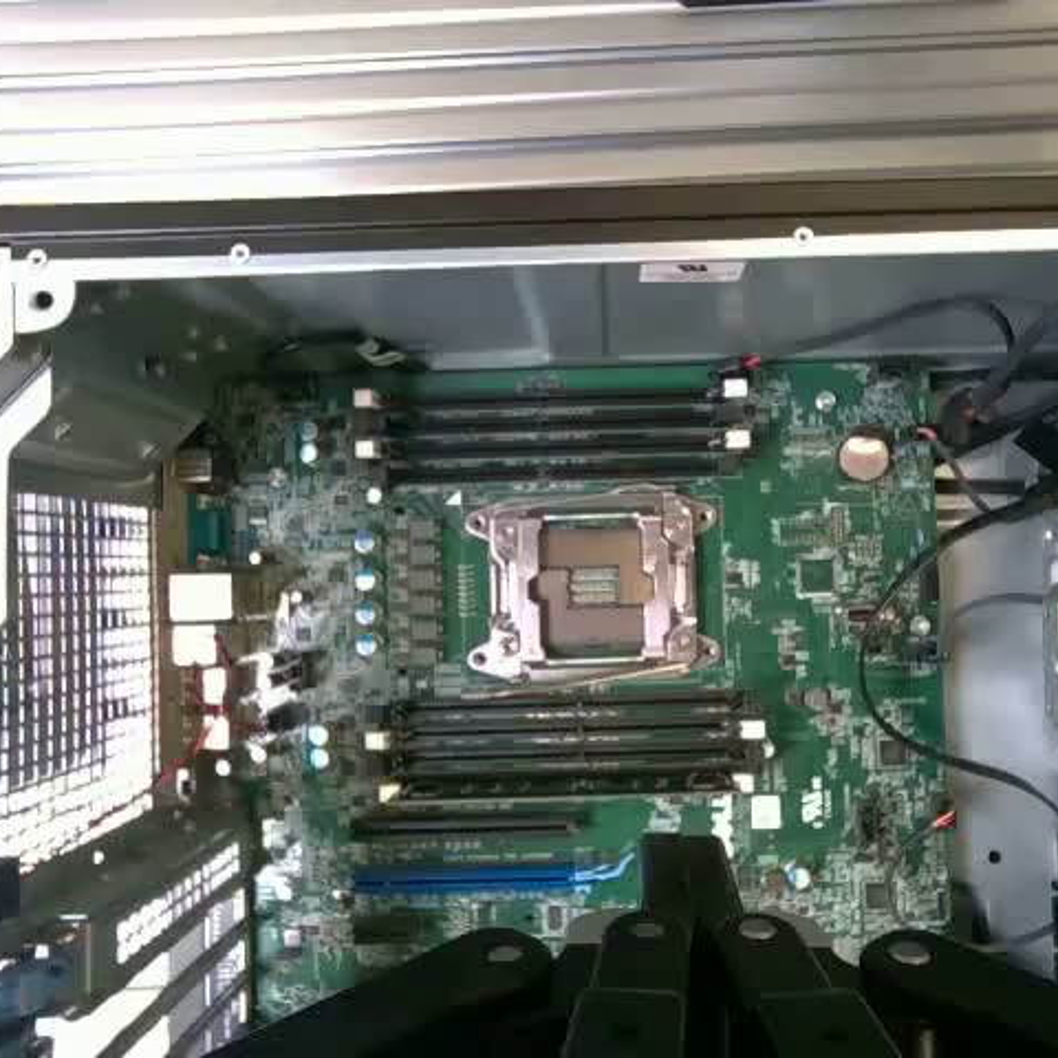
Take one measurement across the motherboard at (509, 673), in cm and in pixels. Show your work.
Actual size: about 28.5 cm
Opposite edges: (241, 702), (934, 629)
Size in the image = sqrt((934 - 241)^2 + (702 - 629)^2) = 697 px
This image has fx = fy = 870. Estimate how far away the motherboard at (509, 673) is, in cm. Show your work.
Depth = focal length * actual size / size in the image = 870 * 28.5 / 697 = 35.6 cm
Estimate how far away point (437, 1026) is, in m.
0.089
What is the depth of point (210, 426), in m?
0.345
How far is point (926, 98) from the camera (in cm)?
38.8
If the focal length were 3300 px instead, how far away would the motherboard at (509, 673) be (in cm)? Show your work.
Depth = focal length * actual size / size in the image = 3300 * 28.5 / 697 = 134.9 cm
